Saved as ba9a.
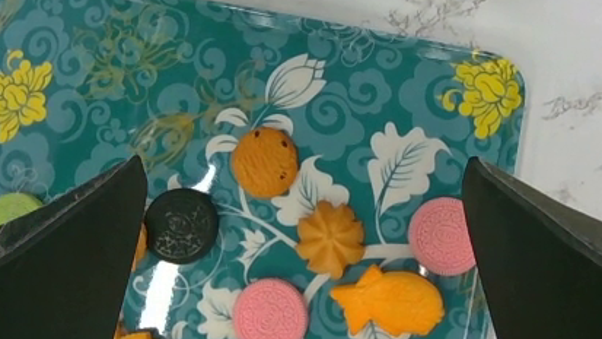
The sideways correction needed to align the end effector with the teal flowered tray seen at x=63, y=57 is 6.5 inches to the left.
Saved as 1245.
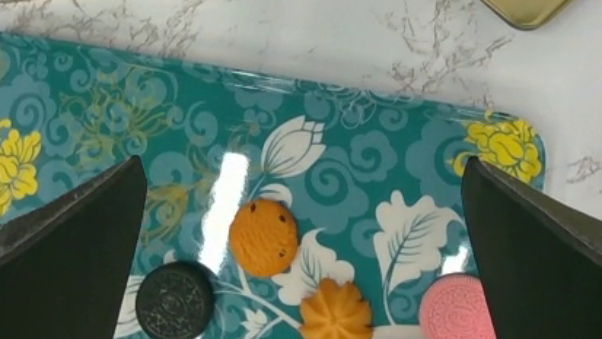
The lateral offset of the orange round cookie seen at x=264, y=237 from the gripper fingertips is 0.9 inches to the left.
